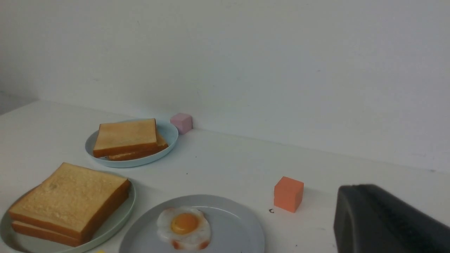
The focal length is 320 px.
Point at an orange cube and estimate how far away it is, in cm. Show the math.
Location: (288, 194)
Edges: (283, 209), (293, 179)
Size in pixels = sqrt((293 - 283)^2 + (209 - 179)^2) = 32 px
Actual size: about 4.9 cm
Distance from the camera = focal length * actual size / size in pixels = 320 * 4.9 / 32 = 49.0 cm
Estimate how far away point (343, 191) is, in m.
0.10
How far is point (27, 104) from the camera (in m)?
0.93
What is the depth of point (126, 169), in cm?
60.9
